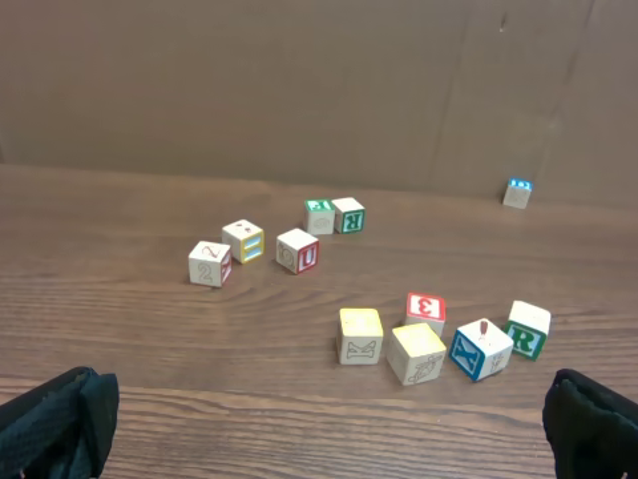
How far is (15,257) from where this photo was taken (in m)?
0.42

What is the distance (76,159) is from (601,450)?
0.74 meters

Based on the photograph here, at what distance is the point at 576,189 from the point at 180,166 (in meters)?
0.58

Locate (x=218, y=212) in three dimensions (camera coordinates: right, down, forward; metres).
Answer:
(-0.123, -0.033, 0.530)

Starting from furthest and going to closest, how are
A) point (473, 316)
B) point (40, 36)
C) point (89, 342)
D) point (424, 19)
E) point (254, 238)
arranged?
point (40, 36), point (424, 19), point (254, 238), point (473, 316), point (89, 342)

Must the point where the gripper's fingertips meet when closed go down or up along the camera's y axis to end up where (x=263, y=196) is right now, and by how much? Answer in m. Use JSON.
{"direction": "up", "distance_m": 0.092}

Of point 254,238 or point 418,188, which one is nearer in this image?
point 254,238

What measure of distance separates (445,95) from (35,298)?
517 millimetres

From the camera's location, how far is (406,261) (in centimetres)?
46.1

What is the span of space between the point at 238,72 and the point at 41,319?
1.267ft

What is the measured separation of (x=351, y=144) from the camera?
1.999 ft

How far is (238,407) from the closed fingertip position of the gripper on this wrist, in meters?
0.21

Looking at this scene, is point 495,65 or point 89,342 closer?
point 89,342

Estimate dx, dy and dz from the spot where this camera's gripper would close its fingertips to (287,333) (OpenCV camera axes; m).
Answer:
(-0.024, 0.043, 0.258)

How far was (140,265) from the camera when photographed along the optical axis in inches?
16.59

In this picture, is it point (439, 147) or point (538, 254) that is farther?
point (439, 147)

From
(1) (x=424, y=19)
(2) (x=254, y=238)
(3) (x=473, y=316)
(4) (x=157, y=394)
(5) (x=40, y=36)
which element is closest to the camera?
(4) (x=157, y=394)

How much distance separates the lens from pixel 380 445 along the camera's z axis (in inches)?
10.69

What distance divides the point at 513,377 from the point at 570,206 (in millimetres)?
392

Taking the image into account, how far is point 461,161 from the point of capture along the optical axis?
2.003ft

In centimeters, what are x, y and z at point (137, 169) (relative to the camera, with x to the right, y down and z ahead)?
(-27.8, -10.7, 65.7)

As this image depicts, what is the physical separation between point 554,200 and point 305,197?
36.8cm

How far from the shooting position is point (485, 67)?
549 millimetres

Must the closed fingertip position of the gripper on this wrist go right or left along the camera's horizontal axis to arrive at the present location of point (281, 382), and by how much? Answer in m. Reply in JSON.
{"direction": "left", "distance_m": 0.025}

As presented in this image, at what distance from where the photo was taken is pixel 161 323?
352mm

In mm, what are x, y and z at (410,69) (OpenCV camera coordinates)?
(117, -218, 556)

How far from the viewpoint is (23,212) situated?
0.50 m
